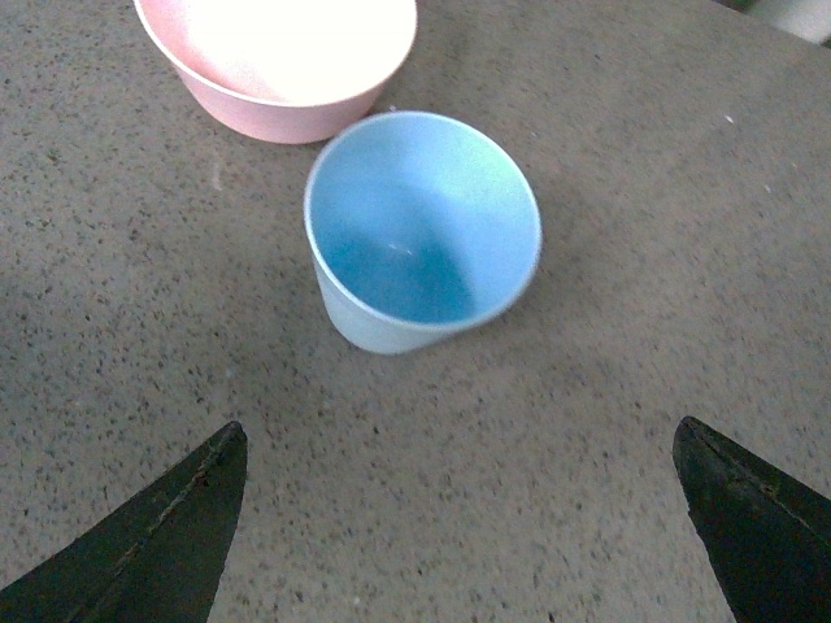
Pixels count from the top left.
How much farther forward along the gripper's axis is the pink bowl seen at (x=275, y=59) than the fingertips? Around 8.6 inches
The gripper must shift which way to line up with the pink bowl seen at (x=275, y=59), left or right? Left
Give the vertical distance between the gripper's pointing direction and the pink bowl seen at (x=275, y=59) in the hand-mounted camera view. Up: 2.1 inches
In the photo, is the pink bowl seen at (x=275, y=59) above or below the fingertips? Above
